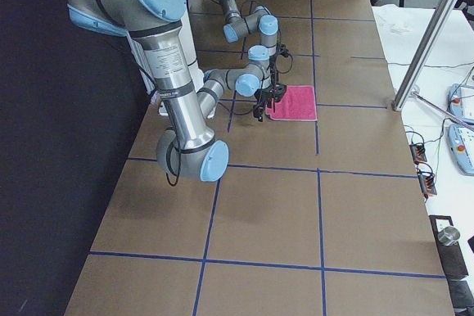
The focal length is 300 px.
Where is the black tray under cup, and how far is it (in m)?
(453, 263), 1.055 m
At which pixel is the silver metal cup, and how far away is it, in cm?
(449, 235), 108.3 cm
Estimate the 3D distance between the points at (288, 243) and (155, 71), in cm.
68.7
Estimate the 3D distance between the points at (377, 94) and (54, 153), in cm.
138.9
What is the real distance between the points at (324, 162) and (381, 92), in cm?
54.8
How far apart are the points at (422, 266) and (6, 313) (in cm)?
124.3
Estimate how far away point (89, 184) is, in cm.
116.6
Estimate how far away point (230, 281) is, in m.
0.981
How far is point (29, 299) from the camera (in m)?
0.902
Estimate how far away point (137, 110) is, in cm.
153.8
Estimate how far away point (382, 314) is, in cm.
92.3
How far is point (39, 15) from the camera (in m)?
0.812
